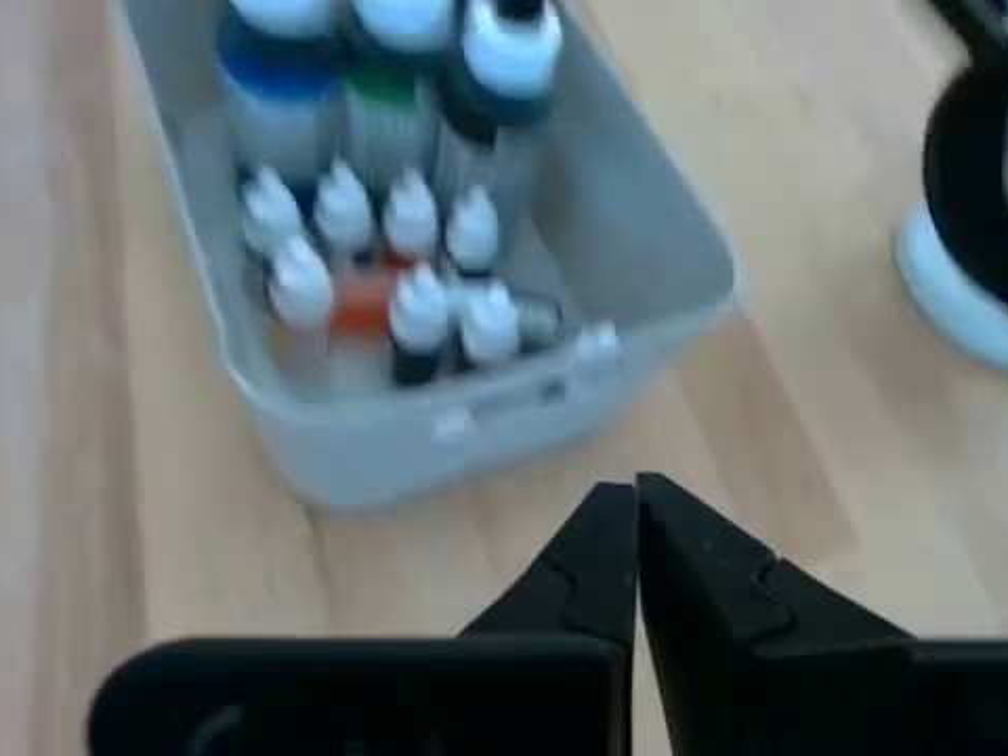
Q: Would the white cap @ <412, 211> turn out narrow enough for fingers spreading to 2 inches?
A: Yes.
Q: Which 3D move takes the small white-capped bottle @ <418, 307> to the white bin @ <622, 248>, stated as camera left/right, up/down and forward/back distances? A rough figure will do.
A: 3 inches to the right / 1 inch up / 1 inch forward.
Q: Which side of the image would the white bin @ <622, 248> move toward on its way to the white cap @ <412, 211>, the left or the right?
A: Left.
